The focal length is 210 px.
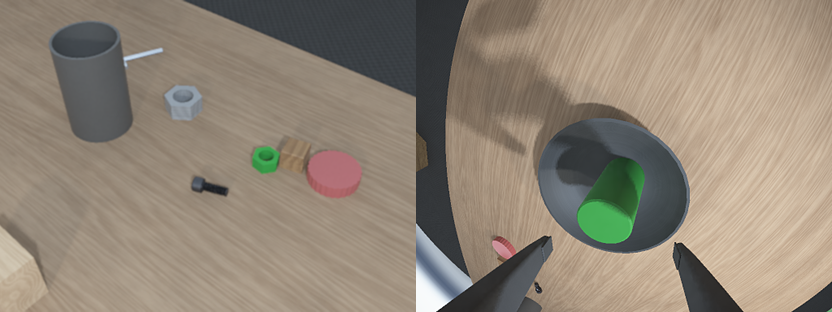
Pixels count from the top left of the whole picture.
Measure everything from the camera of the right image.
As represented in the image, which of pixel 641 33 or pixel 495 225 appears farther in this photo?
pixel 495 225

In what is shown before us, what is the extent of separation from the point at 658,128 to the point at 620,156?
48mm

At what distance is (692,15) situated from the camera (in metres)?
0.151

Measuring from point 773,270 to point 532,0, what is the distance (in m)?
0.504

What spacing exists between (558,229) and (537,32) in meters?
0.265

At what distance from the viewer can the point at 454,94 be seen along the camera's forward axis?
0.238 meters

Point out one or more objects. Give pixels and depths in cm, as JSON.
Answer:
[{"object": "cylinder", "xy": [612, 202], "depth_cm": 14.1}, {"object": "cap", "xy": [503, 247], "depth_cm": 32.6}, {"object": "bolt", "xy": [538, 288], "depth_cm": 37.0}, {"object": "bowl", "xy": [587, 160], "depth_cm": 22.4}]

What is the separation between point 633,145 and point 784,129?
6.36 inches

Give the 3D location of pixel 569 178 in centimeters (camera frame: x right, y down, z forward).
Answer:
(-6.2, 2.6, 23.1)

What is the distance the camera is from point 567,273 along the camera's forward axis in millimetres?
329

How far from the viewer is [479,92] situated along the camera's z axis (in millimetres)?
227

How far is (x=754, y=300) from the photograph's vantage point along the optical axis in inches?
10.80

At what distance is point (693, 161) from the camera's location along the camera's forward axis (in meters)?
0.204

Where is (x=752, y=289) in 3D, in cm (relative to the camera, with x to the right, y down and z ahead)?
(23.0, 23.8, 26.3)

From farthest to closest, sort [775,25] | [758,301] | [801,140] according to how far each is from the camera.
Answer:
[758,301], [801,140], [775,25]

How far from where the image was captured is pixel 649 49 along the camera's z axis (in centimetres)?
17.2

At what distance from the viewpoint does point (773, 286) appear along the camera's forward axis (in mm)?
253

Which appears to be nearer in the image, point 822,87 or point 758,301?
point 822,87
